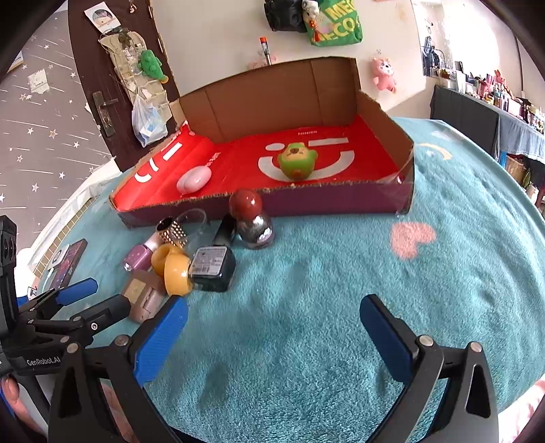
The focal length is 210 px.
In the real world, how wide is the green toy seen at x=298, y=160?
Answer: about 4.1 cm
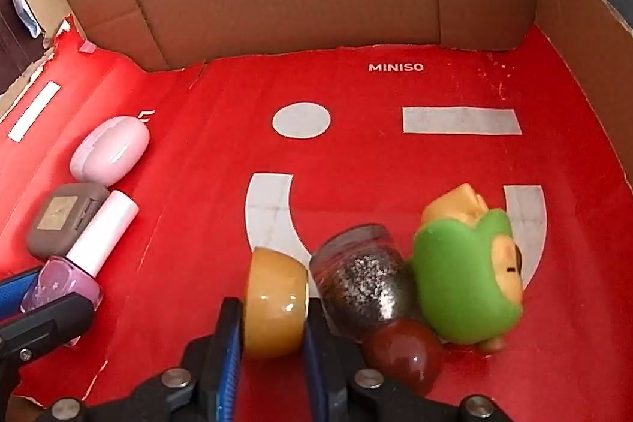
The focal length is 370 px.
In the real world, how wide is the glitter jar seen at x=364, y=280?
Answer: about 3.0 cm
